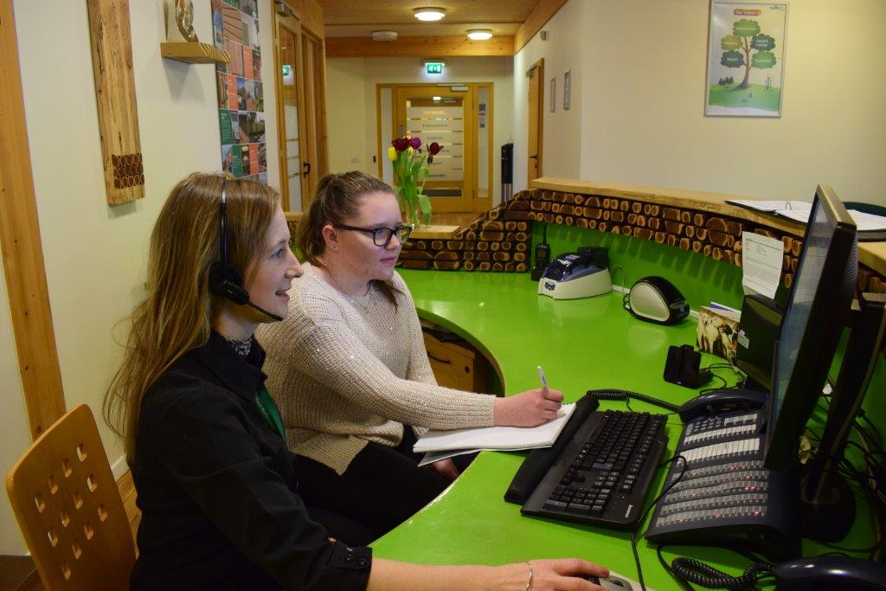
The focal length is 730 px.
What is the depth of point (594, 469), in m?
1.268
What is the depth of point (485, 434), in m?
1.484
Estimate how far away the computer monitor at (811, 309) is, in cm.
89.9
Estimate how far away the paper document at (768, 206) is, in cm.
201.0
